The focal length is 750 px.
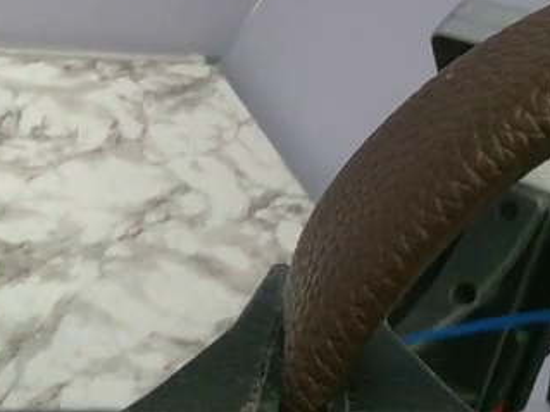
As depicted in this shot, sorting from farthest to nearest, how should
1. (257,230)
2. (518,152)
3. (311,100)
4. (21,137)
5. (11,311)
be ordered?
(311,100) > (257,230) > (21,137) > (11,311) > (518,152)

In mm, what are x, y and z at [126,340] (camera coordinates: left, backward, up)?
(120, -636, -111)

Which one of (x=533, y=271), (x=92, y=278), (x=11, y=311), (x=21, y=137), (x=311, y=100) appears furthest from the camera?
(x=311, y=100)

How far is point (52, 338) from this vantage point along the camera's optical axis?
1.969 ft

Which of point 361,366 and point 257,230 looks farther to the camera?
point 257,230

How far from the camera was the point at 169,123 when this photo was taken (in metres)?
0.86

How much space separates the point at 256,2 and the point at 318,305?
0.93 metres

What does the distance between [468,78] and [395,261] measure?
0.02 meters

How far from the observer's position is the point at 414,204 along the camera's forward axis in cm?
8.0

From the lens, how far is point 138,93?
0.86 meters

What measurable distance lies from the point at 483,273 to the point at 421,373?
6.59 inches

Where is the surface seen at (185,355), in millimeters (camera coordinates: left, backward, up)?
(75, -658, -129)

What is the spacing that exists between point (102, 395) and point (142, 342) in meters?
0.07

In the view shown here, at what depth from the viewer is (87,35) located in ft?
2.79

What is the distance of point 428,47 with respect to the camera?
2.726 ft

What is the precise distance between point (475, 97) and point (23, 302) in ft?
1.89

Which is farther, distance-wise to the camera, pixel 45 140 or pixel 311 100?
pixel 311 100

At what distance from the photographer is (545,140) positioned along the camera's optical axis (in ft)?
0.25

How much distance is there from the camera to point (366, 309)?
3.24 inches

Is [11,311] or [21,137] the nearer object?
[11,311]

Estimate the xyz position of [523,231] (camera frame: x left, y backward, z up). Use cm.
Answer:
(-8.4, -24.6, -0.9)

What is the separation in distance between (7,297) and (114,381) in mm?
105

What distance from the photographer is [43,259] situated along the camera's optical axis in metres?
0.65
